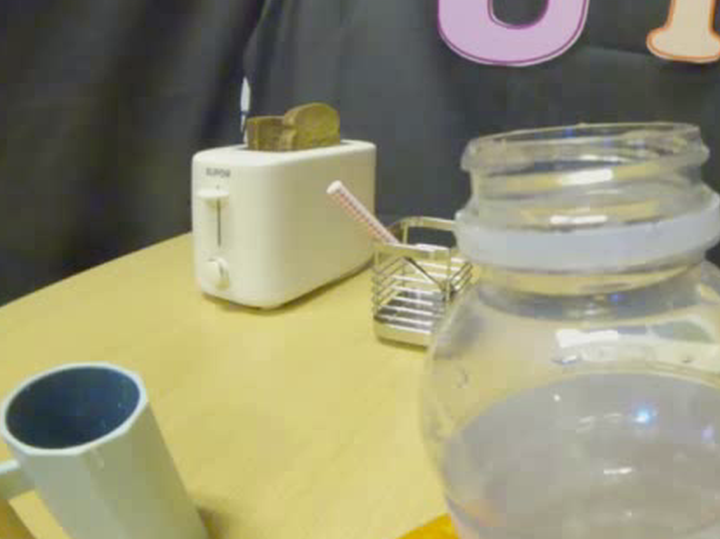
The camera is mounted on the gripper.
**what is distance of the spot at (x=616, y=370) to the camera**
The spot at (x=616, y=370) sits about 7.2 cm away.

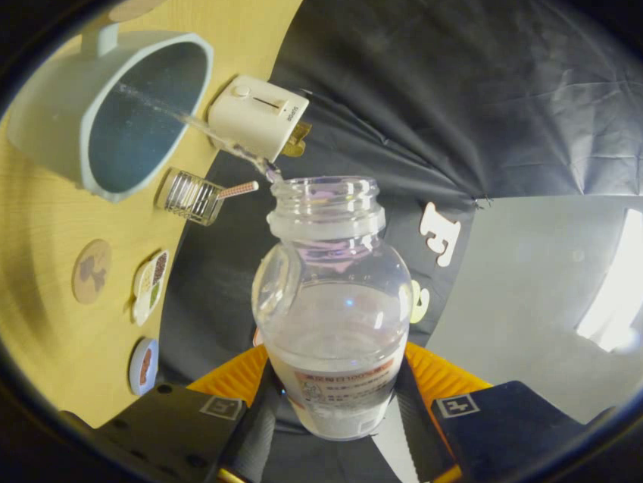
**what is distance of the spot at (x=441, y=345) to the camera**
The spot at (x=441, y=345) sits about 136.5 cm away.

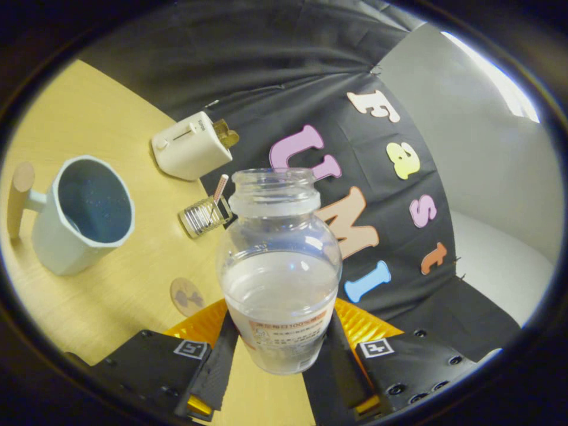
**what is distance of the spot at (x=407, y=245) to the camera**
The spot at (x=407, y=245) sits about 93.6 cm away.

